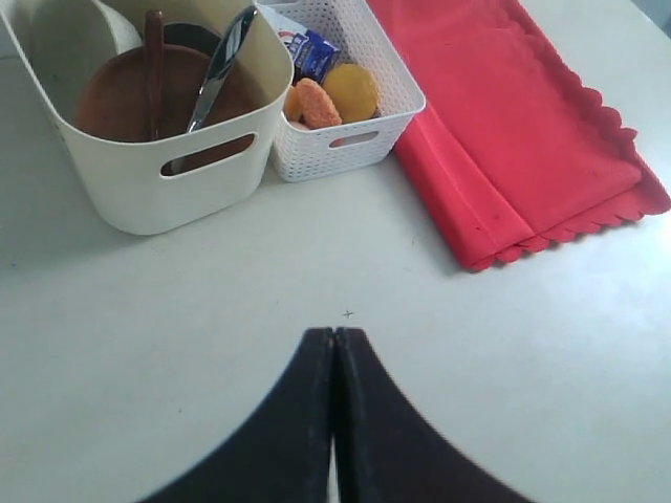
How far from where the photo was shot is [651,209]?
0.610m

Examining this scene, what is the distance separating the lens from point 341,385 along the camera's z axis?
0.306 ft

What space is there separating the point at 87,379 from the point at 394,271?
0.903 feet

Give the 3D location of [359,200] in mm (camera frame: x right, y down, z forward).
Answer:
(26, -29, 532)

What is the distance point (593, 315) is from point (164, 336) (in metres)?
0.412

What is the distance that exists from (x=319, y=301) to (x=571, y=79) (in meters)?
0.470

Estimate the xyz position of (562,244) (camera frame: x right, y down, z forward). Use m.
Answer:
(0.247, 0.018, 0.562)

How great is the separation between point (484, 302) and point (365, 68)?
28.1 centimetres

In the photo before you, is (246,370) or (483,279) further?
(483,279)

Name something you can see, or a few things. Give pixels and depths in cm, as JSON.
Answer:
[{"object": "brown plate", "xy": [116, 100], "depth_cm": 42.0}, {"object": "dark wooden spoon", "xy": [153, 63], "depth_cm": 40.8}, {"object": "metal knife", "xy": [215, 79], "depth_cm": 43.7}]

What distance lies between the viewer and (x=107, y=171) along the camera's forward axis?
363 millimetres

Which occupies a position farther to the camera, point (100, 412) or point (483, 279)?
point (483, 279)

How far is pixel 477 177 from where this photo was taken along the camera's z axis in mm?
567

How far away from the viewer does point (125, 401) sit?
0.387 metres

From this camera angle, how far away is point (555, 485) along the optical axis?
42.7cm

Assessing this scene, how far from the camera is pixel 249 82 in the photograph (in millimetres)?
461

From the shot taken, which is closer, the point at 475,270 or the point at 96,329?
the point at 96,329

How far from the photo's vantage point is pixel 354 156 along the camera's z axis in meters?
0.525
